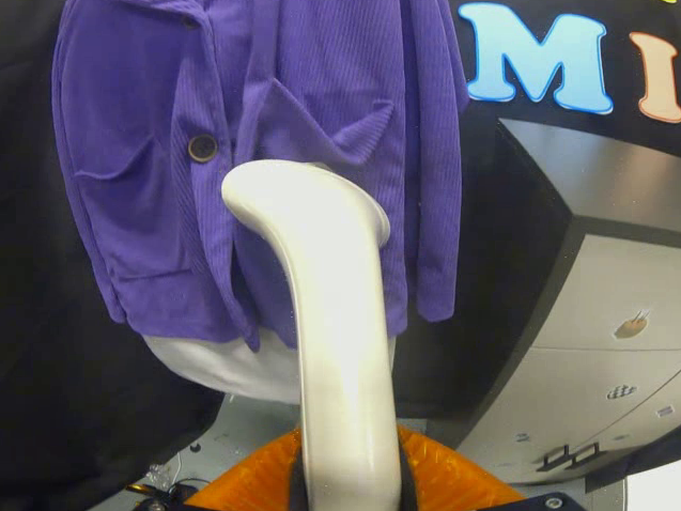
farther item, the white garment steamer seen at column 336, row 330 vs the purple buttoned shirt seen at column 256, row 106: The purple buttoned shirt.
camera range gap the white form seen at column 223, row 368 over the grey drawer cabinet seen at column 651, row 309: 5.1 inches.
the spot at pixel column 449, row 115 range from camera: 8.8 inches.
the grey drawer cabinet seen at column 651, row 309 to the white garment steamer seen at column 336, row 330 straight line: 11.6 inches.
point-to-point distance the purple buttoned shirt seen at column 256, row 106–the white form seen at column 223, row 368: 11.6 inches.
direct distance the spot at pixel column 97, row 235–the spot at pixel column 254, row 350: 8.5 inches.
depth reading for the spot at pixel column 254, row 350: 10.8 inches.
